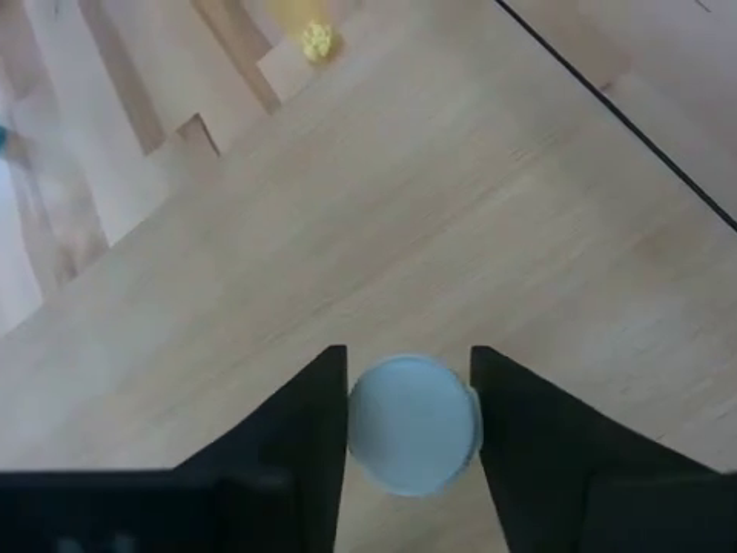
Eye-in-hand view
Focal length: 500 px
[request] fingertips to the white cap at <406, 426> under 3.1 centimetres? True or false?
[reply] true
